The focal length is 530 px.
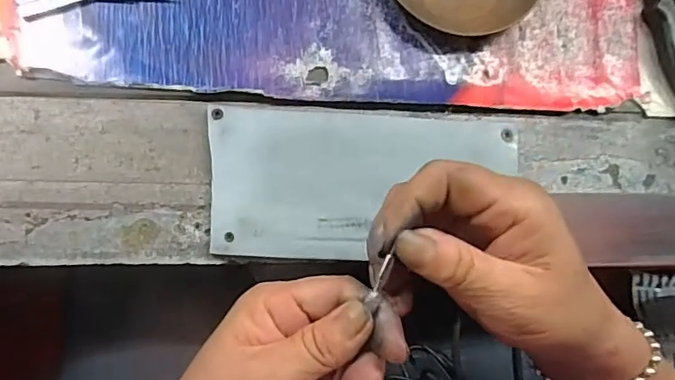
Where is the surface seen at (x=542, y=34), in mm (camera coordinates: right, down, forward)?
(138, -106, 391)

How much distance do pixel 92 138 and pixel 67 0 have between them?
0.288 feet

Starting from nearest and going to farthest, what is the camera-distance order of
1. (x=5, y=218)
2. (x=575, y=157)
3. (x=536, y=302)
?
(x=536, y=302), (x=5, y=218), (x=575, y=157)

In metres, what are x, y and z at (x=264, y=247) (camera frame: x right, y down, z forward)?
(-0.046, 0.036, 0.323)

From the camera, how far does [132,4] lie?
0.336m

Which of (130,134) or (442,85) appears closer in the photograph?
(130,134)

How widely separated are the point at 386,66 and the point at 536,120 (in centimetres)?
10.9

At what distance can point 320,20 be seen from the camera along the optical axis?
0.361 meters

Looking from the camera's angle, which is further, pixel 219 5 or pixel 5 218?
pixel 219 5

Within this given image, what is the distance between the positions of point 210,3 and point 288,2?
0.167 feet

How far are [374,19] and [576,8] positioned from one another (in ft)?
0.476

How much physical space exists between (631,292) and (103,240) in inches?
38.49

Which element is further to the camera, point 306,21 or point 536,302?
point 306,21

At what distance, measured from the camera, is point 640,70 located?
0.403 metres

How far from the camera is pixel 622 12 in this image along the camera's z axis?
40.5cm

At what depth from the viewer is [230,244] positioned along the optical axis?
1.043 feet

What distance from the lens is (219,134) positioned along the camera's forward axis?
32.7 cm

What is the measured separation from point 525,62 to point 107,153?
0.285 m

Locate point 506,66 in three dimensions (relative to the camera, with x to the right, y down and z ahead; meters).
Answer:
(0.113, -0.082, 0.383)

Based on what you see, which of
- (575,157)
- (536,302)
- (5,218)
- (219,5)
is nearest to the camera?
(536,302)

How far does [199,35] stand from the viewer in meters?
0.342

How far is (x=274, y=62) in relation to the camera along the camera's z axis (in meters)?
0.350

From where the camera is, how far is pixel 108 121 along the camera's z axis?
32.3 cm
